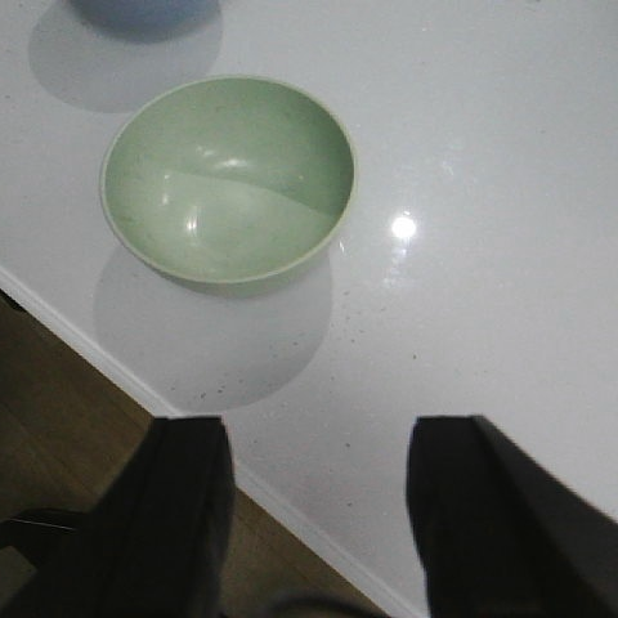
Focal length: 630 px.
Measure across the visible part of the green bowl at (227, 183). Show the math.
Actual size ~ 12.7 cm
Edge pixels: (102, 180), (353, 180)
Size in pixels = 353 - 102 = 251 px
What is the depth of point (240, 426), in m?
0.329
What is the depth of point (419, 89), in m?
0.434
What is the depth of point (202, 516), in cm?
8.5
